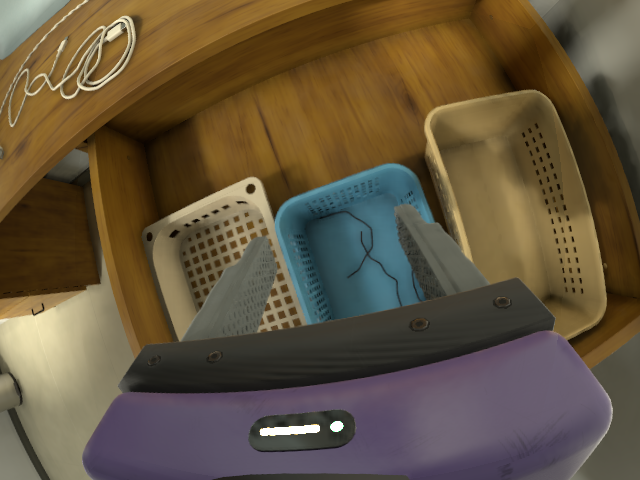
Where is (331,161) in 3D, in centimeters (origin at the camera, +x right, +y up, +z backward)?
(1.3, 9.1, -35.3)

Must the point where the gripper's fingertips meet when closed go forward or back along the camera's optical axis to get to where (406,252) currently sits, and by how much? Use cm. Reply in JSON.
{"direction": "back", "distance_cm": 2.5}

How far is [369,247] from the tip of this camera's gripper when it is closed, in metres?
0.163

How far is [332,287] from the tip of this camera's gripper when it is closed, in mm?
169

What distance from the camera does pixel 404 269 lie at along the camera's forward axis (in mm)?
335

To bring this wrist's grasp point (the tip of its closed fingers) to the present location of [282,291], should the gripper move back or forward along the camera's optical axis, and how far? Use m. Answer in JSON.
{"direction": "forward", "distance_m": 0.170}

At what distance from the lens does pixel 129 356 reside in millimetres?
1069

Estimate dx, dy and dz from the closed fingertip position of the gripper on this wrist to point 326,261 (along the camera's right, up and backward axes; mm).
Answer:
(-1, -24, -162)

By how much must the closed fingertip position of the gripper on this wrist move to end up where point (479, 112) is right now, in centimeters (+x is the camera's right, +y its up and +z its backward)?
(14.8, 12.4, -7.4)

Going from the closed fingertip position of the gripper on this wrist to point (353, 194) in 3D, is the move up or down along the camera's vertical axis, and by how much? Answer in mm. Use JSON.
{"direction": "up", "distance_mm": 46}

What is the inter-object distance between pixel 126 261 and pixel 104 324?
1.133m

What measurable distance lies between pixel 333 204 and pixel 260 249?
0.570 ft

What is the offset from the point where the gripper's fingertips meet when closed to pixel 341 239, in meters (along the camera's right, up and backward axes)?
(0.016, 0.000, -0.161)

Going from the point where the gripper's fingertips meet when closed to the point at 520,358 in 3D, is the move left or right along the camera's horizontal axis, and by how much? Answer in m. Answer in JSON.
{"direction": "right", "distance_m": 0.029}

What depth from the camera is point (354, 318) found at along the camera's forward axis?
7.4 centimetres

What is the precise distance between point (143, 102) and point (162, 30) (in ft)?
0.327

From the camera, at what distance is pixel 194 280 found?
372 millimetres

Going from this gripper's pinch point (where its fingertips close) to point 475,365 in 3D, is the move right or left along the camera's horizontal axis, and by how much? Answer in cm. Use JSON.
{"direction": "right", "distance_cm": 2.0}

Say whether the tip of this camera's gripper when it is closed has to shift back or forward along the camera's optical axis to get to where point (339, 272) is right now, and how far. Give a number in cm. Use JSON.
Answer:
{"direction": "forward", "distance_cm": 16.0}

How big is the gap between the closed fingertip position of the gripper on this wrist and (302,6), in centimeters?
20.9
